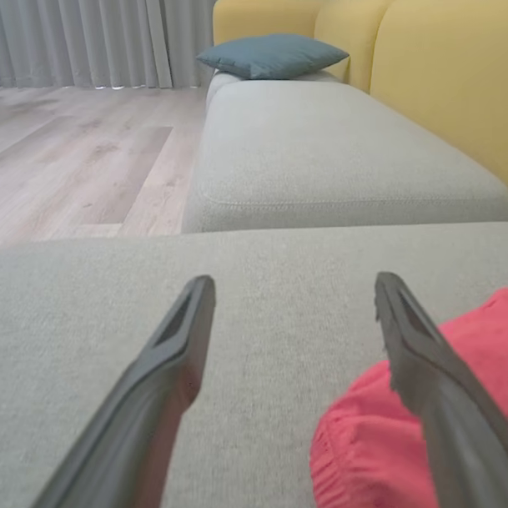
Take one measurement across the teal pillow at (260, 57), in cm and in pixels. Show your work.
Real span ≈ 65.4 cm
Edges: (197, 57), (347, 57)
Apparent span = 347 - 197 = 150 px
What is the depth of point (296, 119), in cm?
94.2
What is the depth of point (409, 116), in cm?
119.9
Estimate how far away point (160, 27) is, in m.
3.25
